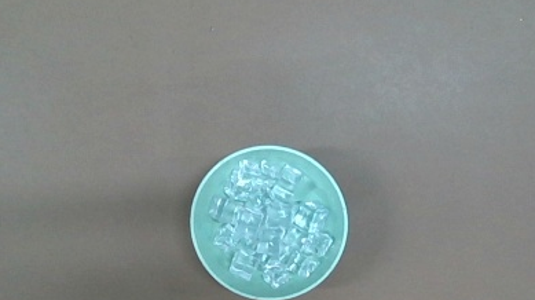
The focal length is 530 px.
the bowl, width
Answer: About 13.4 cm, judging by the image.
